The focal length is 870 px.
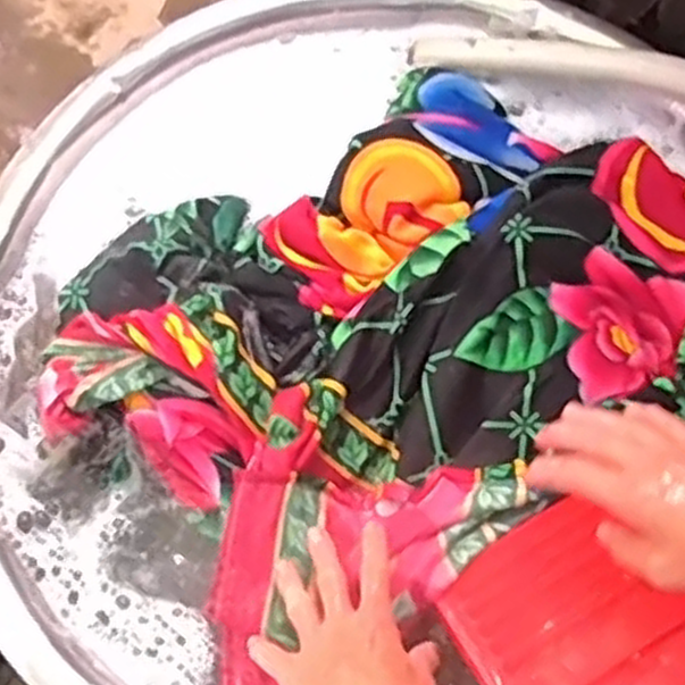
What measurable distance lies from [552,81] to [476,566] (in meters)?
0.403

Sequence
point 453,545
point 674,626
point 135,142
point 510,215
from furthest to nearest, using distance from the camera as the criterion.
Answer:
point 135,142
point 510,215
point 453,545
point 674,626

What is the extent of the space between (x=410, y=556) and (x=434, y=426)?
0.310 ft

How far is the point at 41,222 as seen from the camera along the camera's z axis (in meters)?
0.733

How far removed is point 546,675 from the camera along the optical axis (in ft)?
1.665

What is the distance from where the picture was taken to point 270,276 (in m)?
0.670

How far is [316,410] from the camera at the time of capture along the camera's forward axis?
607mm

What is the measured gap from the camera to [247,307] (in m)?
0.643

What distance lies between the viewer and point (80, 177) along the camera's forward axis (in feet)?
2.414

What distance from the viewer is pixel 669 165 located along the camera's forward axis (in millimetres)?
704

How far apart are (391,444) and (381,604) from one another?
12.5 cm

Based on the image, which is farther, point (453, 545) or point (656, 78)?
point (656, 78)

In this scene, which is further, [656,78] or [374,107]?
[374,107]

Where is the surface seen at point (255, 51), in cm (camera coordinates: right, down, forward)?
(-7.3, -24.6, 76.4)

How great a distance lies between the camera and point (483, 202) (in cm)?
68.1

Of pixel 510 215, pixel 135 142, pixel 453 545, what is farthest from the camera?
pixel 135 142

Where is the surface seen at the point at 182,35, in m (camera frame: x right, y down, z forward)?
(-0.132, -0.254, 0.752)

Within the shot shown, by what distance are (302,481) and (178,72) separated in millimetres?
372

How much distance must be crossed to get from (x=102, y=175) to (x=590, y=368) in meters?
0.421

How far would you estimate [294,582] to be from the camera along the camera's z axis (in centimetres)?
58.3

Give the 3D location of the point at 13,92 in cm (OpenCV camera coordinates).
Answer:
(-35.3, -26.7, 97.9)

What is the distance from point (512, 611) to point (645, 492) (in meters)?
0.125

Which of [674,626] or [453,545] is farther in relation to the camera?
[453,545]
